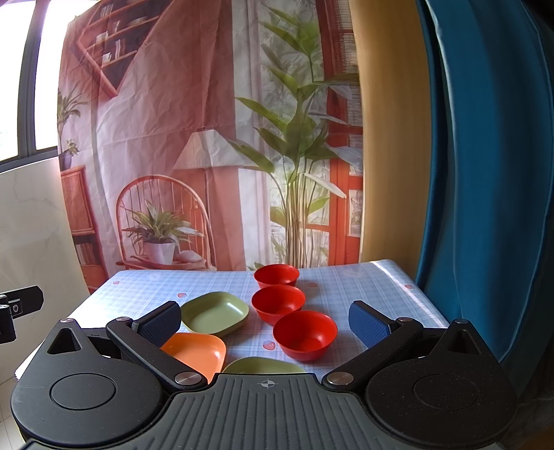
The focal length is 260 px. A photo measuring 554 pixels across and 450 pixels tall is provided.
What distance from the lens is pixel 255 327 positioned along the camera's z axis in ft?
1.808

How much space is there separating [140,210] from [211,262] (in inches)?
13.35

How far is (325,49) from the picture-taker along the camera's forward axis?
63.2 centimetres

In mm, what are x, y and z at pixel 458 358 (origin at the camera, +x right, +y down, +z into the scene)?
(56, 34, 55)

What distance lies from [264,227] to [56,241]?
1.098 metres

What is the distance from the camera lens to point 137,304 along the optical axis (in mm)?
643

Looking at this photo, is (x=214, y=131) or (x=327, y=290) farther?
(x=214, y=131)

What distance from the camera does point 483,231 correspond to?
347 millimetres

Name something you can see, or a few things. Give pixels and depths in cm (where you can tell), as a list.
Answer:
- blue curtain (484,173)
- printed backdrop cloth (194,138): 78.6 cm
- orange square plate (195,353): 46.7 cm
- green square plate (215,313): 60.1 cm

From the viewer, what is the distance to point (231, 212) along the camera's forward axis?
86.7cm

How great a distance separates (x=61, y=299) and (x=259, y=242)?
1.159m

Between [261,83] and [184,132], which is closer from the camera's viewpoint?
[261,83]

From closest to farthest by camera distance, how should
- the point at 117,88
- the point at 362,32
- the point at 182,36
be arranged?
the point at 362,32, the point at 182,36, the point at 117,88

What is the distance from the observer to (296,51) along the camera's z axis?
646 millimetres

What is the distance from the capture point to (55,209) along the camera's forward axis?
0.996 metres

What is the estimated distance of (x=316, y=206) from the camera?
816mm

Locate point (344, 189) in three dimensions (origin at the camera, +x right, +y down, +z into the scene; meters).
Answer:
(0.248, -0.166, 0.783)

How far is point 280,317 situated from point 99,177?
2.956 ft
